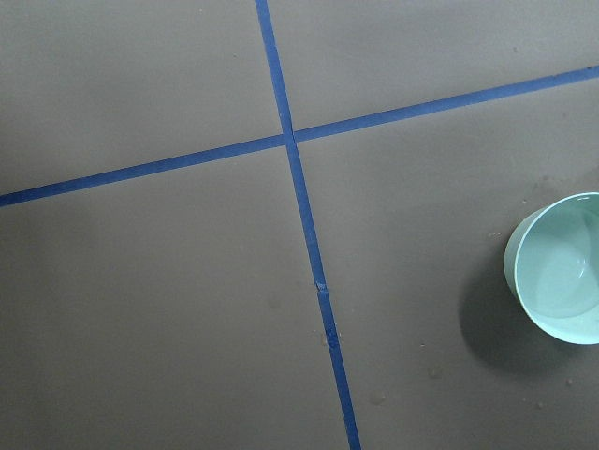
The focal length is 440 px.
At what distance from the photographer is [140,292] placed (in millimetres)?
387

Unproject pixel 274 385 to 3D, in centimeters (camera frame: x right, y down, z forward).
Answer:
(-2.3, 14.1, 39.0)

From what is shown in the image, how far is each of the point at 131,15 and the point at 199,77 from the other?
0.261ft

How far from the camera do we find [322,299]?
1.266 feet

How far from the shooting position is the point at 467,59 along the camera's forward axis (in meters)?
0.375

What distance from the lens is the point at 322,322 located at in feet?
1.269

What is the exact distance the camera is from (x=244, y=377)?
1.278 ft

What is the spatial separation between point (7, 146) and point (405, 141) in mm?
350

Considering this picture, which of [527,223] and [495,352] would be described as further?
[495,352]

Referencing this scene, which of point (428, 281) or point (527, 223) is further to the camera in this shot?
point (428, 281)

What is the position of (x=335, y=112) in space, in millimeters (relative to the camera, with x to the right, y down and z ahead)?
(31, -100, 379)

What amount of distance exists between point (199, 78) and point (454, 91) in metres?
0.221

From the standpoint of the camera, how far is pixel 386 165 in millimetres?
380

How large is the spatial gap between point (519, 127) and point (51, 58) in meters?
0.413

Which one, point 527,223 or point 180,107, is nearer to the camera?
point 527,223

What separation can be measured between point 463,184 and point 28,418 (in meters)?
0.443

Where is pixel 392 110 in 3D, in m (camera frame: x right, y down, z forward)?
(0.080, -0.102, 0.378)

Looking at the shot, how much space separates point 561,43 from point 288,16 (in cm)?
23.6

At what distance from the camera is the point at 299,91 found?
37.8cm

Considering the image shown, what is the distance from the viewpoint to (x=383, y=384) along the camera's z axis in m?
0.389

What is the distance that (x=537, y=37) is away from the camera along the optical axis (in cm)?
37.4
